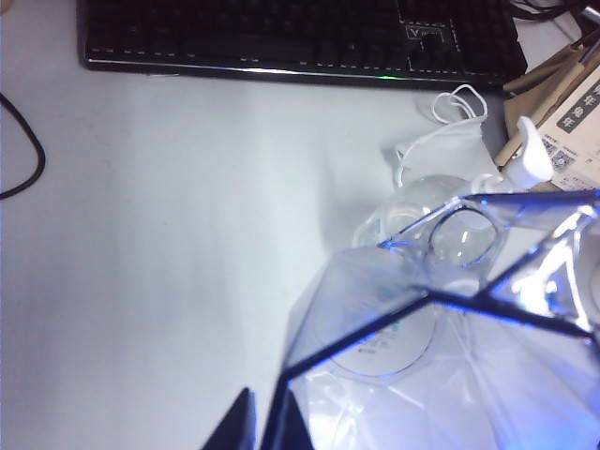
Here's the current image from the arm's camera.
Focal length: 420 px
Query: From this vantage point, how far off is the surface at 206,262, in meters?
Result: 0.324 meters
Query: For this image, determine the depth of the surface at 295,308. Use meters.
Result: 0.330 meters
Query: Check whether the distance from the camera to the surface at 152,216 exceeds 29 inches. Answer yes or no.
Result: No
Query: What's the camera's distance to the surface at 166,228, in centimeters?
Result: 32.6 centimeters
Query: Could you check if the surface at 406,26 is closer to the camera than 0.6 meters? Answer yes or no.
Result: Yes
